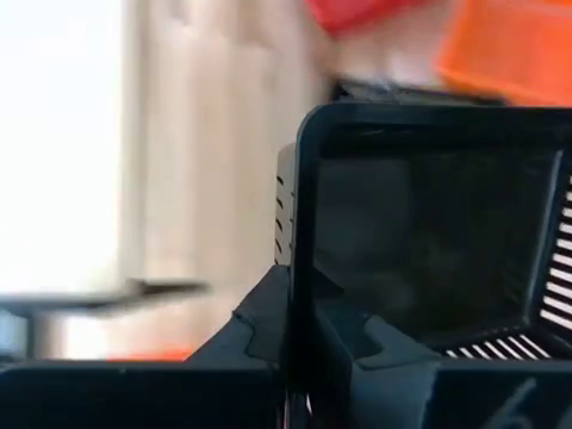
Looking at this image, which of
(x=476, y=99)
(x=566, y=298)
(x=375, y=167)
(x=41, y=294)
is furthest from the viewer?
(x=476, y=99)

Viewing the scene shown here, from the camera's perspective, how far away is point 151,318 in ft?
1.38

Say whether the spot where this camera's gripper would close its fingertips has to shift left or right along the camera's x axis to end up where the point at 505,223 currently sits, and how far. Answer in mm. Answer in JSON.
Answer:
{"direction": "right", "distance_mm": 94}

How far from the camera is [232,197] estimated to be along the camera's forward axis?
0.42m

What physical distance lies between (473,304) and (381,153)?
0.09 m

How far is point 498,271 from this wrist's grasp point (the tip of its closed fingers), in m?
0.12

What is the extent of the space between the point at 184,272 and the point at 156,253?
1.59 inches

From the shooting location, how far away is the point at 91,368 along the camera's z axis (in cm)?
3.3

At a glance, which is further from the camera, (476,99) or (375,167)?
(476,99)

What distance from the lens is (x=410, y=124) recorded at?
9.8cm

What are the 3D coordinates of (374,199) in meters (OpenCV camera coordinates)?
(0.035, -0.006, 0.156)

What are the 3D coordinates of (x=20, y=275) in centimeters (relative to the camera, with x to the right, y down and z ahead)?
(-22.7, 5.3, 31.4)

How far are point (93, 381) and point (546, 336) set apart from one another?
0.690 feet

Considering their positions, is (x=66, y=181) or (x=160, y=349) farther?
(x=160, y=349)

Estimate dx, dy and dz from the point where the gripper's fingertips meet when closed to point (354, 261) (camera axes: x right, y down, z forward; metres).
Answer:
(0.025, -0.001, 0.049)

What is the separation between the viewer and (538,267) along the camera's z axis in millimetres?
186

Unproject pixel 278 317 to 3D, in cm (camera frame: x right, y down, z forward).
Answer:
(-0.2, 1.9, 7.2)

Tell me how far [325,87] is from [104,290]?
298 millimetres

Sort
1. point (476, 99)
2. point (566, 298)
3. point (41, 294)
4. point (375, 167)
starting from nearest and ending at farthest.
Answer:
point (375, 167)
point (566, 298)
point (41, 294)
point (476, 99)

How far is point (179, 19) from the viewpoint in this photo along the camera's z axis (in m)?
0.46

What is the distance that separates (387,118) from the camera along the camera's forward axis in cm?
9.4

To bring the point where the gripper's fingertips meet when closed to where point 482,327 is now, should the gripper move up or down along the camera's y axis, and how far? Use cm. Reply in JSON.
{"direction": "down", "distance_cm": 3.2}

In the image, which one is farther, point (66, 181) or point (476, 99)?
point (476, 99)

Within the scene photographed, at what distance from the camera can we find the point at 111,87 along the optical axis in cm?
31.3

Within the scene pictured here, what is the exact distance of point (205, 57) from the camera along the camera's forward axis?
1.466ft

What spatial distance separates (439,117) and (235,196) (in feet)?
1.10

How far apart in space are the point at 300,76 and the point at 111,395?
42.7 centimetres
